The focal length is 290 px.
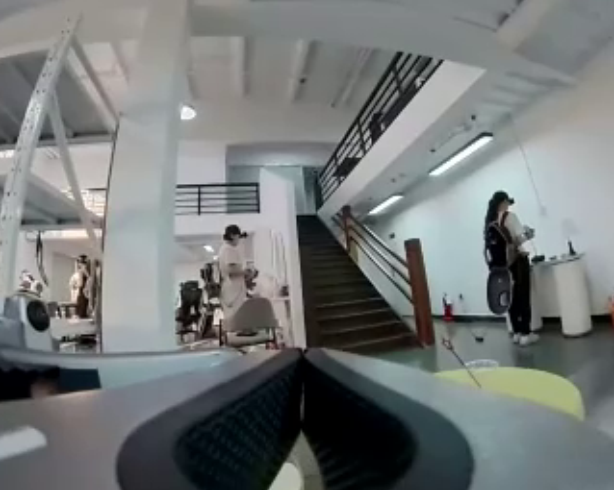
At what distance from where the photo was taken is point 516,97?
2.449 m

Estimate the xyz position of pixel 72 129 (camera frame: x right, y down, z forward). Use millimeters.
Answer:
(-1037, -476, 993)

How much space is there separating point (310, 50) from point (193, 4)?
550.7 centimetres

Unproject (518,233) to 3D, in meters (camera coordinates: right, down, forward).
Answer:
(1.976, -0.061, 2.341)

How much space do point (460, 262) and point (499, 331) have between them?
51.51 inches

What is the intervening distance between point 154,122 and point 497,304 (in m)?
3.035

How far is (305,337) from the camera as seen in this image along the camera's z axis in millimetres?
2795

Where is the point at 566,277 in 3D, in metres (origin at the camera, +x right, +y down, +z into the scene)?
(2.292, 0.358, 2.058)

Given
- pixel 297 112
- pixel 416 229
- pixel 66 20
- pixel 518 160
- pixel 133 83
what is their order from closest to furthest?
pixel 66 20 → pixel 133 83 → pixel 518 160 → pixel 416 229 → pixel 297 112

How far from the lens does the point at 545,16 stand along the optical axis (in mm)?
1222

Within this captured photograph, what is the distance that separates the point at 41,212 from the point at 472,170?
14.343ft

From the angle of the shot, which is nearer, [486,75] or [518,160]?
[486,75]

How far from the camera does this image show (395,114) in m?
3.458

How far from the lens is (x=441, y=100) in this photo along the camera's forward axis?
7.730ft

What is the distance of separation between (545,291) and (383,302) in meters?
1.954

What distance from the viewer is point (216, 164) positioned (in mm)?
6948

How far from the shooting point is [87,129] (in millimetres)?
1014

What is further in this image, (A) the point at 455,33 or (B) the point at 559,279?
(B) the point at 559,279

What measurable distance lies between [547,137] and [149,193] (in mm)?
3562

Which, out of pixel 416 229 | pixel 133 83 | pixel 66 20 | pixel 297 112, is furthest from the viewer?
pixel 297 112

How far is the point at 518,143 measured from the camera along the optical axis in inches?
109.22

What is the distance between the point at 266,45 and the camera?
18.141 ft

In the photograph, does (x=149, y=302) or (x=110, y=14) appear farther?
(x=110, y=14)
